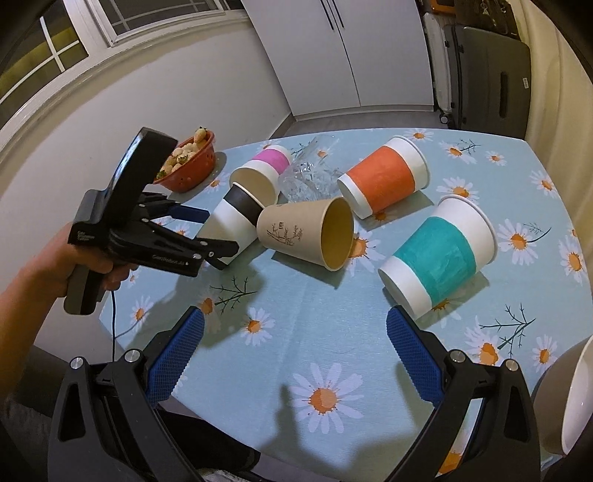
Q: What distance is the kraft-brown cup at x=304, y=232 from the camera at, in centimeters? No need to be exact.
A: 20 cm from the camera.
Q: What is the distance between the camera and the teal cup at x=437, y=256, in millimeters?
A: The camera is 140 mm from the teal cup at x=437, y=256.
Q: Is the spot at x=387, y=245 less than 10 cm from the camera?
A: No.
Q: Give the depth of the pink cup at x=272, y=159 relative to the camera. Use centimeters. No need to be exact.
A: Approximately 30 cm.
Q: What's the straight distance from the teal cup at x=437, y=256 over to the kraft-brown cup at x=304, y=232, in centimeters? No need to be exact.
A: They're about 11 cm apart.
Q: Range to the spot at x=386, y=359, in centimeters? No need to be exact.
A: It's about 16 cm away.
